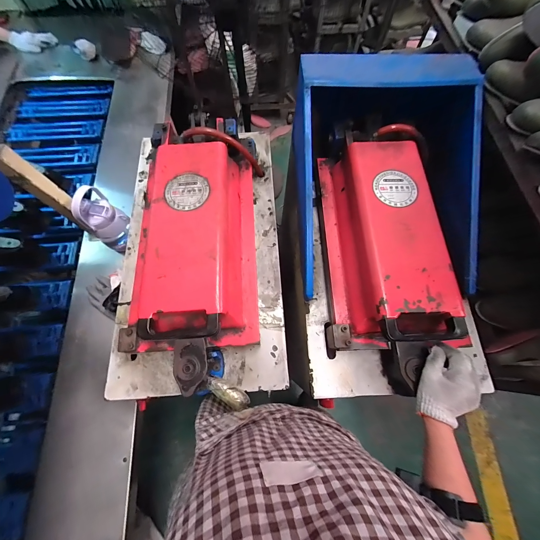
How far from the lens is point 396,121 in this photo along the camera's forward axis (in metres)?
0.676

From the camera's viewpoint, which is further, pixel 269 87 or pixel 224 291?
pixel 269 87

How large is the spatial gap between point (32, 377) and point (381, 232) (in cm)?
100.2

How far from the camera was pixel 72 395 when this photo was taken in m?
0.679

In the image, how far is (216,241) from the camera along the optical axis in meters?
0.523

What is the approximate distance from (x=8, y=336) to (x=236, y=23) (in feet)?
4.074

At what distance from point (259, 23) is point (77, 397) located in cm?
191.7

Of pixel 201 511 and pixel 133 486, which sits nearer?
pixel 201 511

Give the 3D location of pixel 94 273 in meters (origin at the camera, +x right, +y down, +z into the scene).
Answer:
(-0.551, 0.010, 0.791)

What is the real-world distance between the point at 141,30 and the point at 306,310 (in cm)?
143.8

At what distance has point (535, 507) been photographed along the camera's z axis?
124.4 centimetres

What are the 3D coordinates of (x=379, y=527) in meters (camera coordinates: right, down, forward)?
(0.089, 0.208, 0.203)

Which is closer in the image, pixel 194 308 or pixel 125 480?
pixel 194 308

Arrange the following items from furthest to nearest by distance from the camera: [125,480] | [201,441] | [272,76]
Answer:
[272,76]
[125,480]
[201,441]

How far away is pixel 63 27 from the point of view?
1324 millimetres

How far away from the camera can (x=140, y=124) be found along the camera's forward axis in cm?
102.6

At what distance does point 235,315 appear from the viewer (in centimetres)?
52.9

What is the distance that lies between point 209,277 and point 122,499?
1.984 feet

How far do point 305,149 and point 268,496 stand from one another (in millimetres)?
605

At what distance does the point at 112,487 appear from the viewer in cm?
62.2

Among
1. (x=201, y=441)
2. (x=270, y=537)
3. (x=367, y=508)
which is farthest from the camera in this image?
(x=201, y=441)

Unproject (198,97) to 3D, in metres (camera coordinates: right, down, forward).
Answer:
(-0.400, -0.969, 1.417)

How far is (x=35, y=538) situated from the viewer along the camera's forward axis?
586mm
